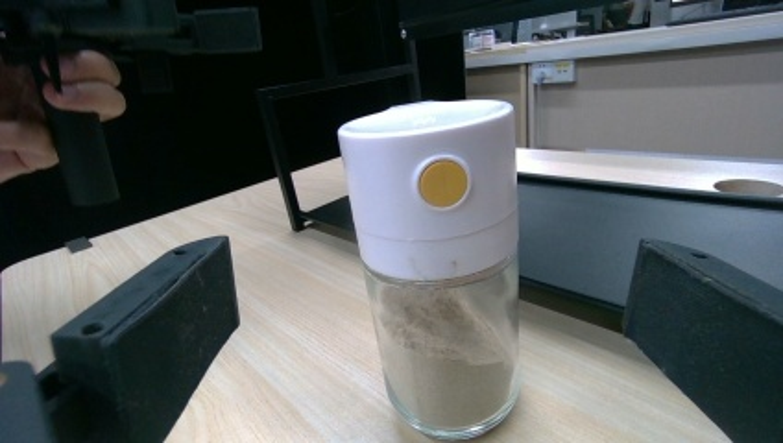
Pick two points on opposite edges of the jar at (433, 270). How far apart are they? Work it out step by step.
Actual size ≈ 5.7 cm
Endpoints: (364, 273), (515, 267)
Apparent size = sqrt((515 - 364)^2 + (273 - 267)^2) = 151 px
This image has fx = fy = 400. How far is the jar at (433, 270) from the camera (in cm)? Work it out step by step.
Depth = focal length * actual size / apparent size = 400 * 5.7 / 151 = 15.1 cm
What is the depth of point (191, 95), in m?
1.198
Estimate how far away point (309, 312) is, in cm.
28.1
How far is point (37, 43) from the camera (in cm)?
22.7
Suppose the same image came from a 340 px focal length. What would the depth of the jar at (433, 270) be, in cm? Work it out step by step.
Depth = focal length * actual size / apparent size = 340 * 5.7 / 151 = 12.8 cm
